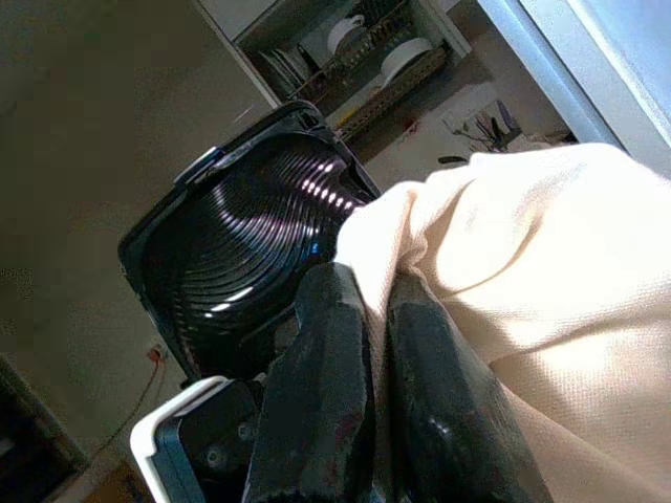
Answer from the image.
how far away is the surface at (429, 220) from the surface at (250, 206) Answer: 72.3 cm.
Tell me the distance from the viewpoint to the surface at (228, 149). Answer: 81.2 cm.
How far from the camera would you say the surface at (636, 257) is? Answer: 8.9 cm.
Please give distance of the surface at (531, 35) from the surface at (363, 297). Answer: 25.4 cm.
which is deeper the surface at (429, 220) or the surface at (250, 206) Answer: The surface at (250, 206).
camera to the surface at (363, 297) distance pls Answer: 7.9 cm.
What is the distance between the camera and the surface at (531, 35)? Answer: 25.8 cm.
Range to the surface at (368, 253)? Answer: 8.6 cm.
